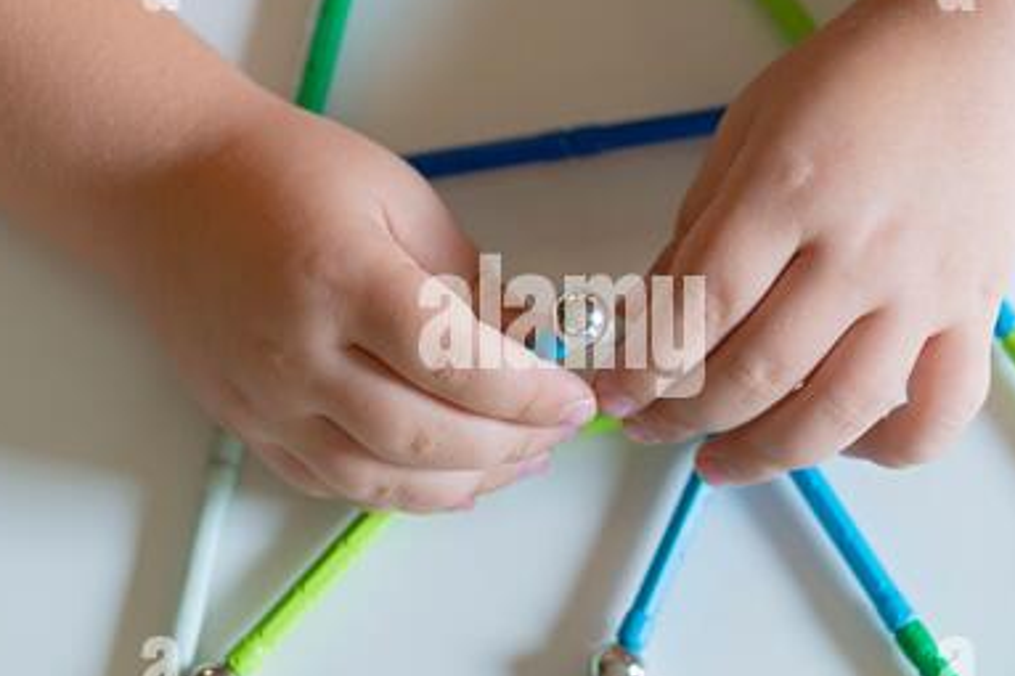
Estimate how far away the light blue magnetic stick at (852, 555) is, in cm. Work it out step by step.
Edge pixels: (802, 469), (906, 626)
Physical size ≈ 5.3 cm
Size in the image = √((906 - 802)² + (626 - 469)²) = 188 px
Focal length ≈ 1660 px
Depth = focal length × physical size / size in the image = 1660 × 5.3 / 188 = 46.8 cm
